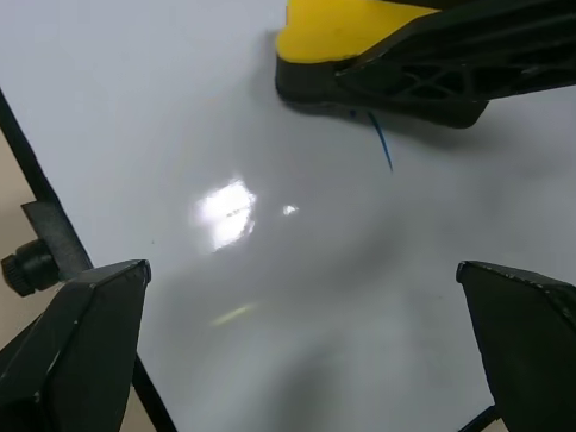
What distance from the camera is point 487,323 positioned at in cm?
9.6

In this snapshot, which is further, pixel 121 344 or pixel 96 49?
pixel 96 49

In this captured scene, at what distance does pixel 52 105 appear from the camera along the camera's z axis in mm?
139

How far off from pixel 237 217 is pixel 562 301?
95 mm

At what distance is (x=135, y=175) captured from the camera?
0.142m

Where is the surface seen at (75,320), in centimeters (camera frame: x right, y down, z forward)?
(-3.1, 1.5, 6.6)

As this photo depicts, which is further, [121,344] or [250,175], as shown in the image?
[250,175]

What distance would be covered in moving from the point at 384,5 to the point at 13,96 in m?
0.116

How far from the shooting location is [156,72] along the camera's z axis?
15.3 cm

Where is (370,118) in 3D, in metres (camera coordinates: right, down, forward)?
(0.029, -0.035, 0.171)

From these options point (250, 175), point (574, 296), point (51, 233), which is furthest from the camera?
point (250, 175)

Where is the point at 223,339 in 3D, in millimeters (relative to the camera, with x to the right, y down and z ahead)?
(-19, 36, 136)

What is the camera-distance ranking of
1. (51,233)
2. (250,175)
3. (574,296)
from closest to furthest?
(574,296) < (51,233) < (250,175)

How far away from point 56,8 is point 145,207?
0.071 meters

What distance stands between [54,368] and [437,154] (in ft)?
0.486

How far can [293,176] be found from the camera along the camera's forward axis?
0.158 meters

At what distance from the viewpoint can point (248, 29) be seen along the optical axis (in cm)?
16.8

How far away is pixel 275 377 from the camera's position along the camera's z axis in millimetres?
137

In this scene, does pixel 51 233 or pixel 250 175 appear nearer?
pixel 51 233

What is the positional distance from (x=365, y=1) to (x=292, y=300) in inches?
3.79

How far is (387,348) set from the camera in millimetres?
148

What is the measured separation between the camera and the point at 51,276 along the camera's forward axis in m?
0.127

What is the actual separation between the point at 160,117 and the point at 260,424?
98mm
